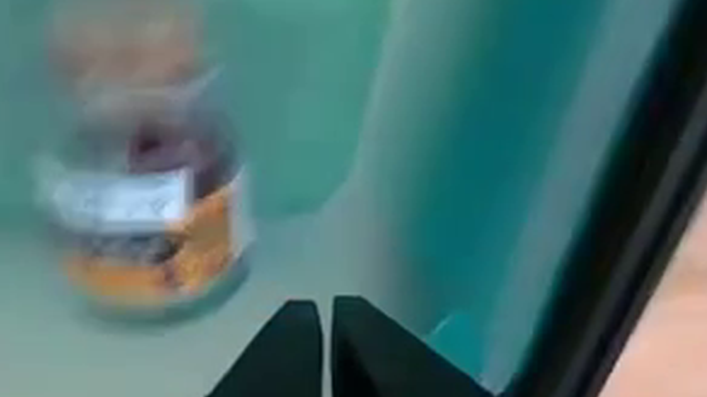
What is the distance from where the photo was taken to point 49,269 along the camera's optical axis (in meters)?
0.18

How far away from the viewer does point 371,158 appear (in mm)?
200

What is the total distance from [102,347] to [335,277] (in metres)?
0.07

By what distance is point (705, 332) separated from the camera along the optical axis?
30.2 cm

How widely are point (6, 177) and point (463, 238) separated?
4.84 inches

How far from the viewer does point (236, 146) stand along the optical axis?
0.18 m

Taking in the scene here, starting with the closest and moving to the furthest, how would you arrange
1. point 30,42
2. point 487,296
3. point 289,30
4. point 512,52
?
point 30,42
point 289,30
point 512,52
point 487,296

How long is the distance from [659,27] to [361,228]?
0.292 ft

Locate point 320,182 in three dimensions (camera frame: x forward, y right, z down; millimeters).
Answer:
(198, -9, -4)

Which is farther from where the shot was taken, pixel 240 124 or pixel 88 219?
pixel 240 124

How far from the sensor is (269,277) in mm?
209

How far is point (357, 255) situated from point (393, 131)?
38 millimetres

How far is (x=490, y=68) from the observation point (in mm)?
198

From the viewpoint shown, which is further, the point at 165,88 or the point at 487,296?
the point at 487,296

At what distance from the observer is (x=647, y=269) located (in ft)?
0.78

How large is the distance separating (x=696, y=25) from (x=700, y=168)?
0.131 ft

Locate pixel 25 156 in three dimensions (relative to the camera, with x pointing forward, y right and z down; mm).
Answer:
(163, -72, -9)

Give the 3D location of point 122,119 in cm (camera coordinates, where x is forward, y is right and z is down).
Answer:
(16.7, -5.1, -1.7)

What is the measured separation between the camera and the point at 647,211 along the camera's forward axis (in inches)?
8.81

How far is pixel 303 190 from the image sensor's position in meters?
0.20

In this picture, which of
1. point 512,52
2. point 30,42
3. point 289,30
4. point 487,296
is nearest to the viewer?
point 30,42

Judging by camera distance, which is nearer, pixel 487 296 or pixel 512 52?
pixel 512 52

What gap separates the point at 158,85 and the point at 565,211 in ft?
0.40
